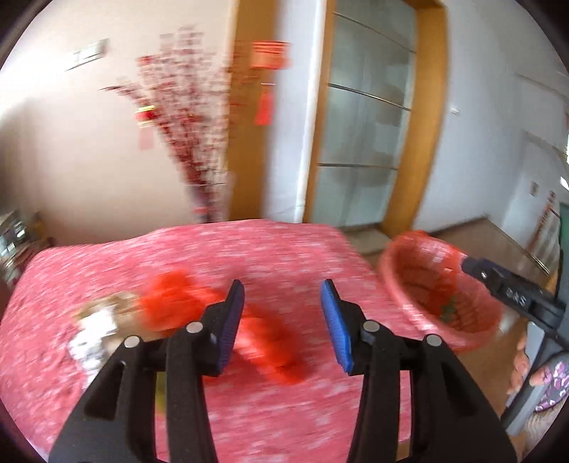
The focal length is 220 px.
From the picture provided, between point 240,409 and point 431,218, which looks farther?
point 431,218

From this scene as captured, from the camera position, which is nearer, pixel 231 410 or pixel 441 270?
pixel 231 410

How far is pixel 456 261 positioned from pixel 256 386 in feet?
1.579

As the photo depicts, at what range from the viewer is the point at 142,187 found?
73.7 centimetres

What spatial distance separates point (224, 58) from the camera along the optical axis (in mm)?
584

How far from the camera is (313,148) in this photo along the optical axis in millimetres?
899

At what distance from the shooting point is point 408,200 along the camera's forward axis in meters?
1.479

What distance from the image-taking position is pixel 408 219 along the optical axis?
1.512 m

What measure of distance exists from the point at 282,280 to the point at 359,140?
1327mm

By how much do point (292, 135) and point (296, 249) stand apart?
65.5cm

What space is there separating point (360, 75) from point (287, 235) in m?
1.282

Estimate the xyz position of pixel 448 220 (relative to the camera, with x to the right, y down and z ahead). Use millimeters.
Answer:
(1753, -130, 1826)

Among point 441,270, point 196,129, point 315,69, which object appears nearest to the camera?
point 441,270

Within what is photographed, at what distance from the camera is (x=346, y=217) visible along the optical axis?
1.654 m

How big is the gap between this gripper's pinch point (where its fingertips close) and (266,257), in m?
0.211

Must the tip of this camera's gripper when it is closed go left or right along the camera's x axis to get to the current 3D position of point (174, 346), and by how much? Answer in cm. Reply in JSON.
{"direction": "left", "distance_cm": 3.7}

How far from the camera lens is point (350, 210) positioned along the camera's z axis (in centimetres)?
162.7

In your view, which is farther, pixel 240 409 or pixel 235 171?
pixel 235 171

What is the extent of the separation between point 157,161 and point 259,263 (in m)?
0.671

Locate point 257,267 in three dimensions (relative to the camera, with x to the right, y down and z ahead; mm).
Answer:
(-39, 51, 321)

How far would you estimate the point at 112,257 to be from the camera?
0.948 ft

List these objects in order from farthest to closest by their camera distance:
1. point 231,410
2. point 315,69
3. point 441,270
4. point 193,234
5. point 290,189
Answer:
point 290,189
point 315,69
point 441,270
point 193,234
point 231,410

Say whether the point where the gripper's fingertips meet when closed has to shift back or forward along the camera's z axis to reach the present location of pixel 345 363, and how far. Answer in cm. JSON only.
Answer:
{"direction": "back", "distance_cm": 6.4}

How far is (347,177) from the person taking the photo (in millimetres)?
1448

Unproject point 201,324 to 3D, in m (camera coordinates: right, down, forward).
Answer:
(-0.032, 0.035, 0.075)

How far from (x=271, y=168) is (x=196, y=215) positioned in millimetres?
442

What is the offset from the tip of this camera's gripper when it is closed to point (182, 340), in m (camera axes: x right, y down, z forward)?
(-0.035, 0.003, -0.066)
